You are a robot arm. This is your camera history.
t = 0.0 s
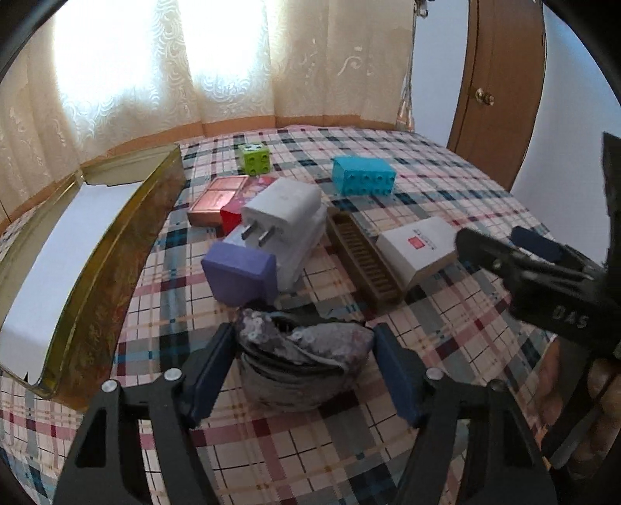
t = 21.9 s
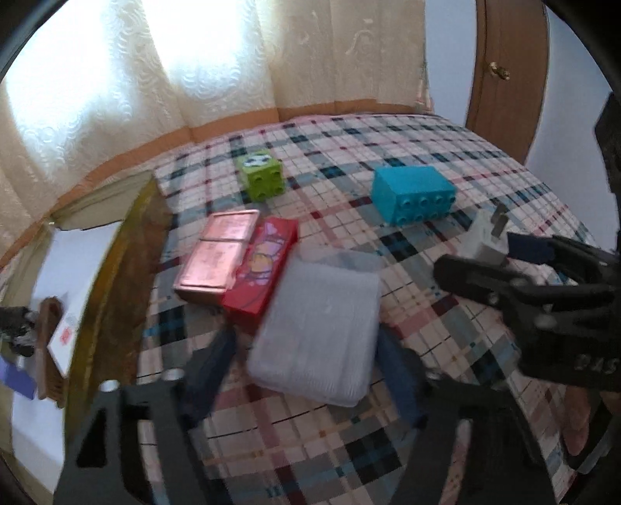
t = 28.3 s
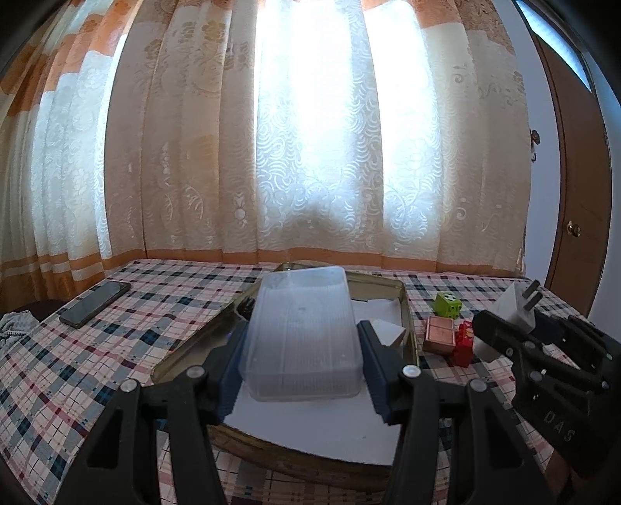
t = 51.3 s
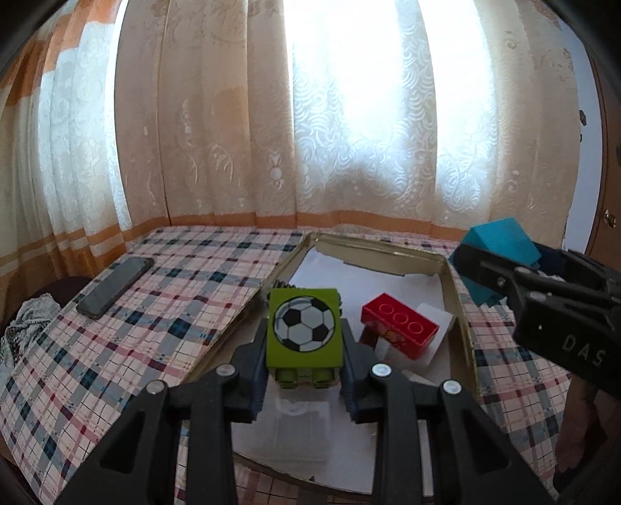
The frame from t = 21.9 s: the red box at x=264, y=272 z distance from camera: 115 mm
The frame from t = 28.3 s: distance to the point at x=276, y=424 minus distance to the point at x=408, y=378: 88 mm
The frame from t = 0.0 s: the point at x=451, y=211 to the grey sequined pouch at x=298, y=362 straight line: 261 mm
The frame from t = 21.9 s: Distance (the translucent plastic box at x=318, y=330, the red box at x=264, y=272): 38 mm
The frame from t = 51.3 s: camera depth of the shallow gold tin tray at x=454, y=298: 217 mm
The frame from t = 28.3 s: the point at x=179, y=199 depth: 479 mm
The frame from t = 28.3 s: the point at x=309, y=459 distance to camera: 98 mm
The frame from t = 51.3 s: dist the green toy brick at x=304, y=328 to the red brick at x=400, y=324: 113 mm
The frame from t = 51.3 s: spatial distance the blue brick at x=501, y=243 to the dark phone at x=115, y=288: 447 mm
